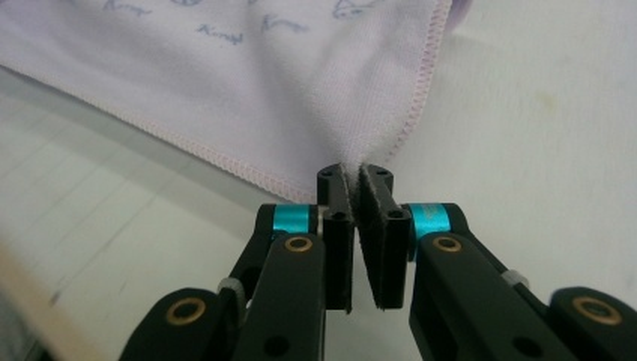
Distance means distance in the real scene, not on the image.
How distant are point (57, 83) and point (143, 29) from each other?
0.200 feet

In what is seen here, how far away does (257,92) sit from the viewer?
0.525ft

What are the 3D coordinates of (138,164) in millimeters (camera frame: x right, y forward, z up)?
(-87, 158, 7)

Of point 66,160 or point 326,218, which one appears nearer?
point 326,218

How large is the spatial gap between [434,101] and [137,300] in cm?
15.7

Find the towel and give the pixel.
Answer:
(286, 83)

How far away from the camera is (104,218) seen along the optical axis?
144 millimetres

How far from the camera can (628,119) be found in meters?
0.14

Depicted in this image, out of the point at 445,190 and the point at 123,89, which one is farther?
the point at 123,89

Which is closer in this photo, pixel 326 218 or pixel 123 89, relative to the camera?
pixel 326 218

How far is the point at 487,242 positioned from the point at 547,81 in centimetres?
9.6

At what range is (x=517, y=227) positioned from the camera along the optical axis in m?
0.12

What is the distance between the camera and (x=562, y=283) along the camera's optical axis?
4.45 inches

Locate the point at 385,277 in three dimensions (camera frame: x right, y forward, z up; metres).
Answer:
(0.016, 0.079, -0.024)

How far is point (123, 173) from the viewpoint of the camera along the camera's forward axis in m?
0.16

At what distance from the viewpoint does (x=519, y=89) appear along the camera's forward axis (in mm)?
160

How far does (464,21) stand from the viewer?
191 millimetres

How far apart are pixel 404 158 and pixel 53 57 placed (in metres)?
0.21
